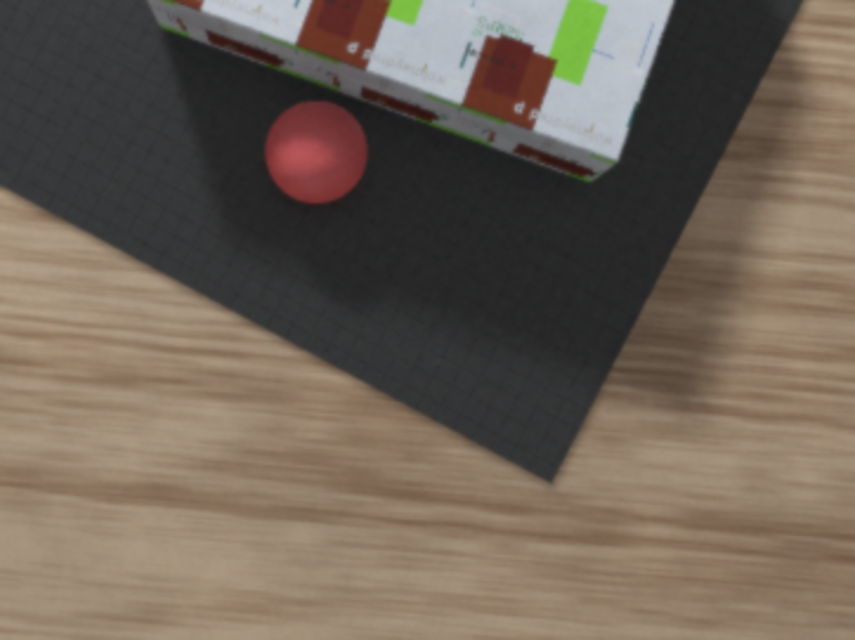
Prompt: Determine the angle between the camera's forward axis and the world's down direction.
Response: approximately 4°

